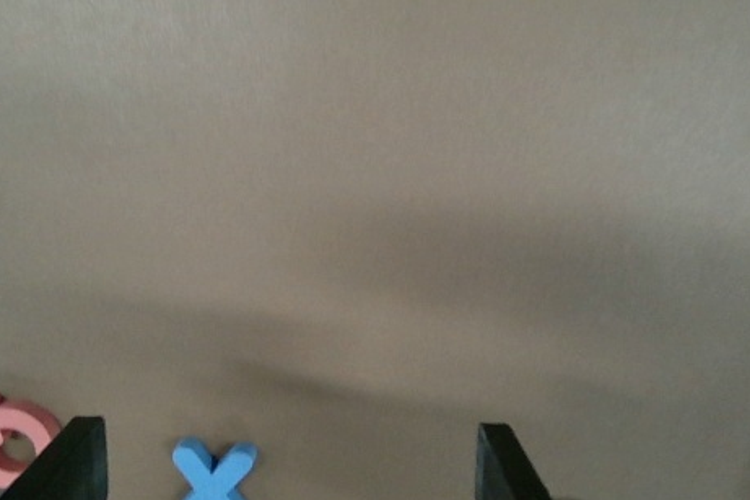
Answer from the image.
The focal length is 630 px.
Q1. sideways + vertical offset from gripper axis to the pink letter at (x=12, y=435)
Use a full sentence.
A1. The alignment correction needed for the pink letter at (x=12, y=435) in the end effector's frame is 109 millimetres to the left and 26 millimetres down.

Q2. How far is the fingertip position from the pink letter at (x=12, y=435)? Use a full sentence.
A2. The gap between the jaw tips and the pink letter at (x=12, y=435) is about 130 millimetres.

